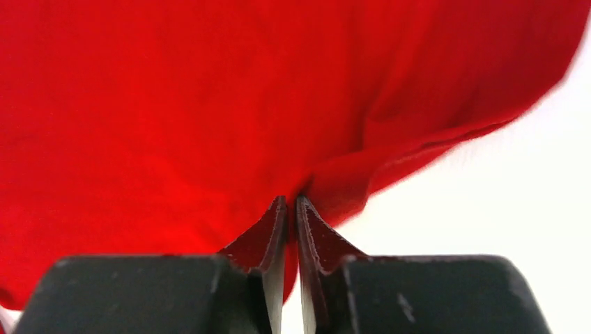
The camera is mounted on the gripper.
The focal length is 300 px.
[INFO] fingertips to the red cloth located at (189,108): 81 mm
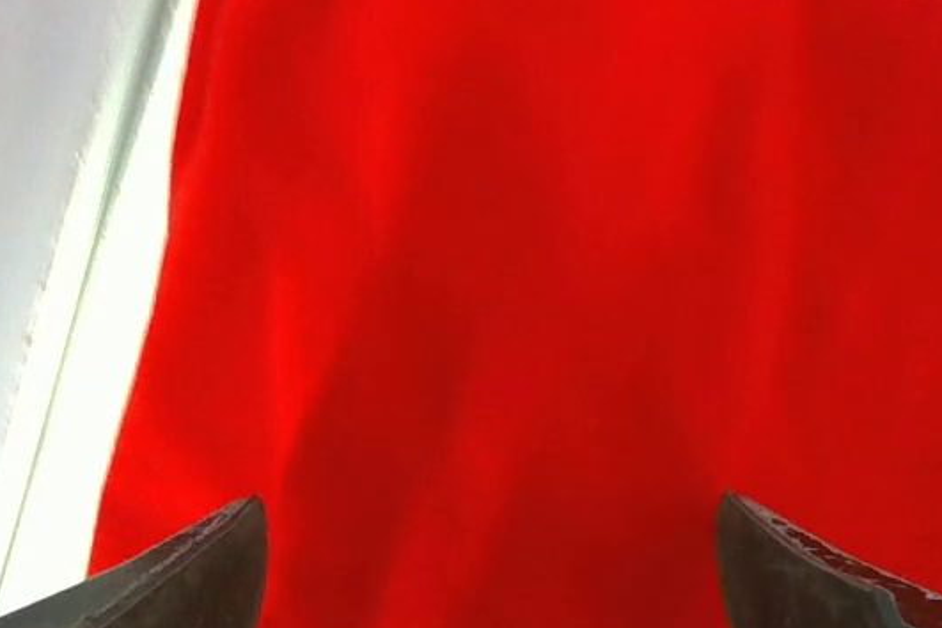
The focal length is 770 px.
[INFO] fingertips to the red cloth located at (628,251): 64 mm
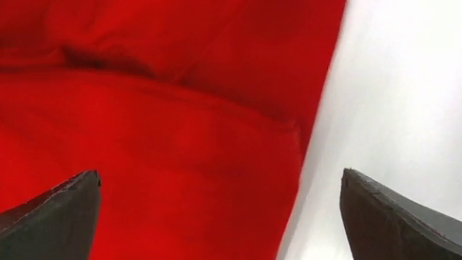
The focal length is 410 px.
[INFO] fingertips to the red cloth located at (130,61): 118 mm
